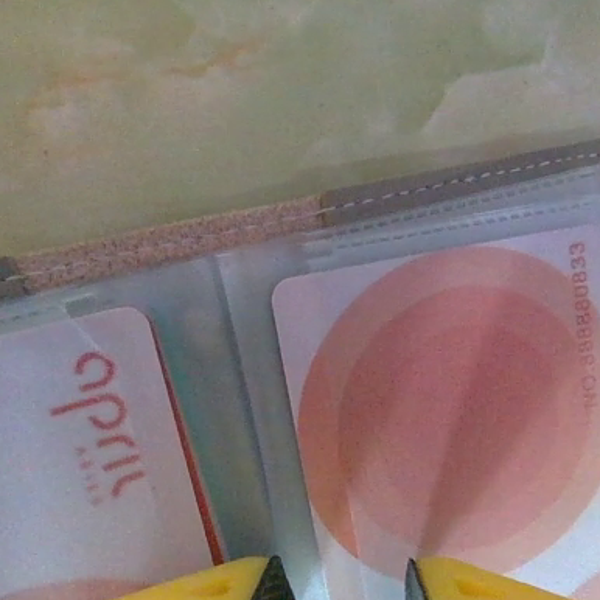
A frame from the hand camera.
In the photo, the card holder seen at (202, 277) appears, relative to the credit card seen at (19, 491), more to the right.
Considering only the image's vertical axis, the way the card holder seen at (202, 277) lies from the credit card is up.
